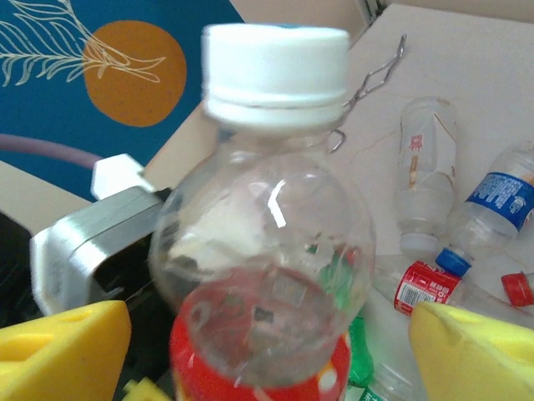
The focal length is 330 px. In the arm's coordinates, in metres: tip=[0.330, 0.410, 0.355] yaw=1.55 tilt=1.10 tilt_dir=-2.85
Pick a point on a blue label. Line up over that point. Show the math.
Blue label: at (501, 196)
Spot straight below the gripper: (270, 317)
Offset right in the image ≈ 0.107 m
Offset up in the image ≈ 0.153 m
Image right, in the arm's axes = (cos(yaw), sin(yaw)) = (cos(1.55), sin(1.55)) = (0.021, 1.000)
Image up, in the arm's axes = (-sin(yaw), cos(yaw)) = (-1.000, 0.021)
Move = offset right × image right + offset up × image up = 0.107 × (0.021, 1.000) + 0.153 × (-1.000, 0.021) = (-0.151, 0.110) m
New position = tip + move = (0.330, 0.410) + (-0.151, 0.110) = (0.179, 0.520) m
Distance to move = √((-0.151)² + 0.110²) = 0.187 m
Already lined up (within 0.02 m)? 0.187 ≥ 0.02, so no
